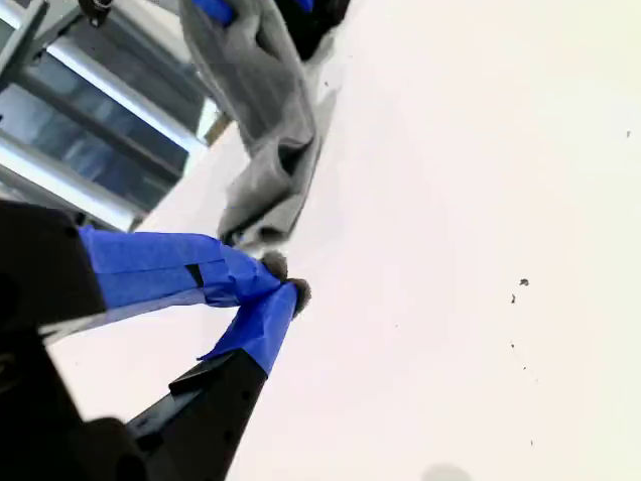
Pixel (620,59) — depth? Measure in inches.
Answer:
9.7 inches
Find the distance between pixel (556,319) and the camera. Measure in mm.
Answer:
193 millimetres
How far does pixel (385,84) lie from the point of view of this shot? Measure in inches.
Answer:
16.4 inches
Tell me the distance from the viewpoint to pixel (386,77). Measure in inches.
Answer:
16.6 inches
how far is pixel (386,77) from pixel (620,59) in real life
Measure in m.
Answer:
0.209 metres
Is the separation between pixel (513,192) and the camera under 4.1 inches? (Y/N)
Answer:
N
